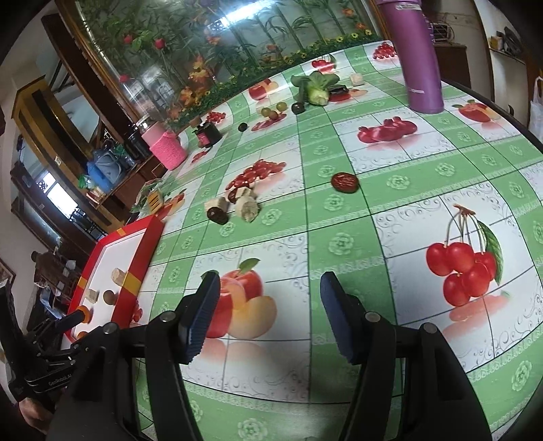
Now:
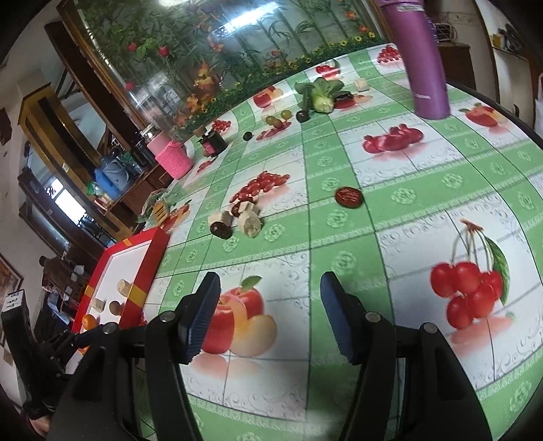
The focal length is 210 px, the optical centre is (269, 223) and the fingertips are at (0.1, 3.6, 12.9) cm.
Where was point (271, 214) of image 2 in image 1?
[267, 199]
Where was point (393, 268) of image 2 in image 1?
[390, 248]
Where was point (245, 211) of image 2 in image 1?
[243, 196]
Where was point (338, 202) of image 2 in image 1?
[335, 187]
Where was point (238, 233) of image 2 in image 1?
[234, 219]
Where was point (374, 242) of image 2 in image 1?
[371, 224]
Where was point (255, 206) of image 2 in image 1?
[251, 191]
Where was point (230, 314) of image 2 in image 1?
[229, 297]
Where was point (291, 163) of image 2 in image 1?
[287, 151]
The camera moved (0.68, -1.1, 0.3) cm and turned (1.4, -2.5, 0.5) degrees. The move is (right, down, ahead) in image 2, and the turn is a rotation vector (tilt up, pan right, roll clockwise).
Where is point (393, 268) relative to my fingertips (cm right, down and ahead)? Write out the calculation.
Match in image 1: (390, 248)
Lens distortion: too large to triangulate
Depth ~ 12.7 cm
Right of the camera ~ 8.8 cm
Down from the camera ~ 3.2 cm
Offset = (right, down, depth) - fingertips = (8.8, 3.2, 12.7) - (0.1, 3.6, 12.9) = (8.7, -0.4, -0.2) cm
Between the fingers? no
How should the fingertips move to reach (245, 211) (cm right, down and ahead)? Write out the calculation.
Match in image 1: (243, 196)
Lens distortion: small
Corrected for the turn = (243, 196) rotated by (-1.4, 2.5, -0.5) degrees = (252, 201)
Shift in y = 201 - 211 = -10 px
Pixels from centre = 201 - 223 = -22 px
Depth = (focal length * move down - pixels from centre * move ahead) / shift = (210 * (-1.1) - (-22) * 0.3) / (-10) = (-231 - (-6.6)) / (-10) = -224.4 / (-10) = 22.4 cm
Right of the camera = (x - centre x) * depth / focal length = (245 - 269) * 22.4 / 210 = -2.6 cm
Down from the camera = (y - centre y) * depth / focal length = (211 - 223) * 22.4 / 210 = -1.3 cm
Offset = (right, down, depth) - fingertips = (-2.6, -1.3, 22.4) - (0.1, 3.6, 12.9) = (-2.7, -4.9, 9.5) cm
Between the fingers? no
